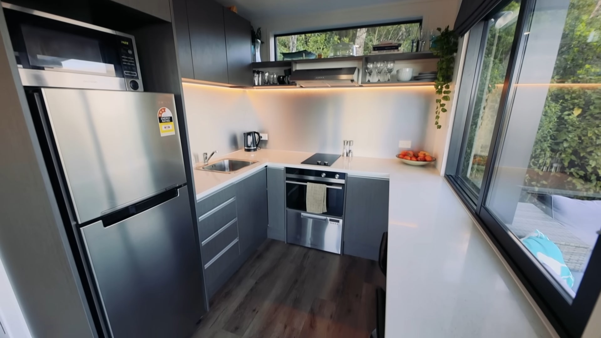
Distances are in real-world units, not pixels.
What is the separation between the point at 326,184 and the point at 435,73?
4.79 ft

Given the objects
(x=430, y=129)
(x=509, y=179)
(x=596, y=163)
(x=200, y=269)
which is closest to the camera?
(x=596, y=163)

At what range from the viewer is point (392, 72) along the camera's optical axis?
2432 millimetres

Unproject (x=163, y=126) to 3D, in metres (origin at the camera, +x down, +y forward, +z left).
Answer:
(-0.23, 1.24, 0.73)

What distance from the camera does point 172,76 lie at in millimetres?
1336

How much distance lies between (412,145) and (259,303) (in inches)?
86.5

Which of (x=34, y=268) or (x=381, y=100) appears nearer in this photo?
(x=34, y=268)

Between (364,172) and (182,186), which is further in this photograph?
(364,172)

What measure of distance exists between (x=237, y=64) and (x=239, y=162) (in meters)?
1.01

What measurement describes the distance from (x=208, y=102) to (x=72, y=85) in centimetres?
149

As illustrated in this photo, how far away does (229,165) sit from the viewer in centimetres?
265

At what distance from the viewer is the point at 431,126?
8.08ft

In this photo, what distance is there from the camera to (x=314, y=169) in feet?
7.64

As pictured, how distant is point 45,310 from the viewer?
1089mm

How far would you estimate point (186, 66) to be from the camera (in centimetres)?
178

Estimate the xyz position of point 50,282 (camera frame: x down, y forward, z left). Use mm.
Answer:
(489, 999, 1073)

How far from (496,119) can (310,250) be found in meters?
1.99

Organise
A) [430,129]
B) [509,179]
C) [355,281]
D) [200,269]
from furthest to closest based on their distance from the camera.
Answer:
[430,129], [355,281], [200,269], [509,179]

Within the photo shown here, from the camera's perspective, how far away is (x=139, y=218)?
1152 millimetres

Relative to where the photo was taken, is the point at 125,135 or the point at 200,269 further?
the point at 200,269

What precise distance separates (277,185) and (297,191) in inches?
8.9

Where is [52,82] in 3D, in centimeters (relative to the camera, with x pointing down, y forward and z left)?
(-35, 95, 102)

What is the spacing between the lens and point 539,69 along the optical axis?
1.06 metres
